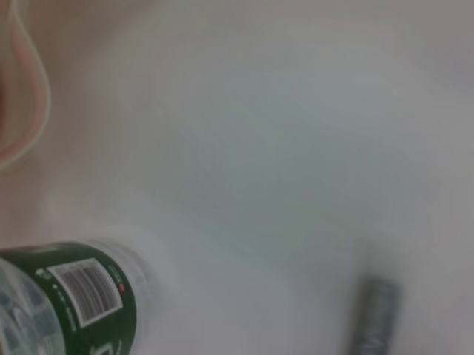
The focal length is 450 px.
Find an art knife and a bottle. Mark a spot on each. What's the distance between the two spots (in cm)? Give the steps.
Art knife: at (374, 314), depth ~ 18.1 cm
Bottle: at (70, 299), depth ~ 13.2 cm
Offset across the image ~ 10.5 cm
Depth offset = 18.1 - 13.2 = 4.9 cm
Total distance = sqrt(offset across the image**2 + depth offset**2) = sqrt(10.5**2 + 4.9**2) = 11.6 cm
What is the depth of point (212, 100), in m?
0.201
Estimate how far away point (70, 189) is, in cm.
20.7
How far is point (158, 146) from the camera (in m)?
0.203
